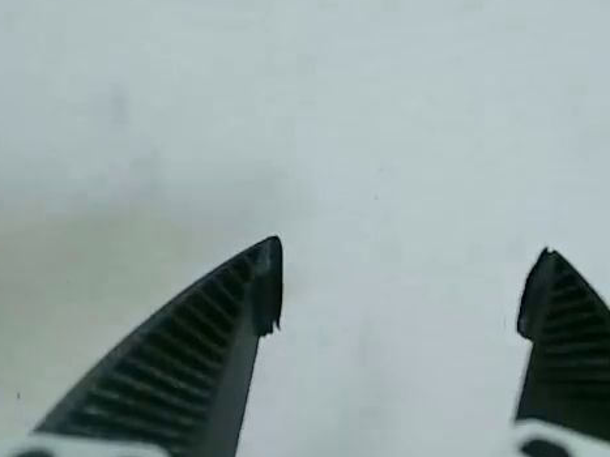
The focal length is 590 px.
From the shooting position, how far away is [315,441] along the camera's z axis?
8.07 inches

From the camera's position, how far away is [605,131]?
0.219 m

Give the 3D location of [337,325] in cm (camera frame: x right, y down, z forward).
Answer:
(1.1, 3.3, 20.4)

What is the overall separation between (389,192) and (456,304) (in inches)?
1.86

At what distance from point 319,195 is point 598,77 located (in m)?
0.117

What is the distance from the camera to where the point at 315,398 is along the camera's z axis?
0.204m

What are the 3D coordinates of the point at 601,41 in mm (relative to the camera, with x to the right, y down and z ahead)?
(113, -72, 218)

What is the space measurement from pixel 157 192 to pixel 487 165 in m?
0.117

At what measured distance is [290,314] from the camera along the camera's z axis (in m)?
0.202

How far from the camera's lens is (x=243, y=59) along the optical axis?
0.658 ft

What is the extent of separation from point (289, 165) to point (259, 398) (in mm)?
79

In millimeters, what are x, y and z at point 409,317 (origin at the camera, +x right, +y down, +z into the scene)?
(37, 32, 208)

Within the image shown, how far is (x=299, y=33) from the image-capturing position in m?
0.203

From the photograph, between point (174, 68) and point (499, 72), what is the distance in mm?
117

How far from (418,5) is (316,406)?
146 millimetres

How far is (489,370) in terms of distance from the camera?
21.4 cm

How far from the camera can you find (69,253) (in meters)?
0.193

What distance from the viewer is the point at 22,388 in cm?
19.1
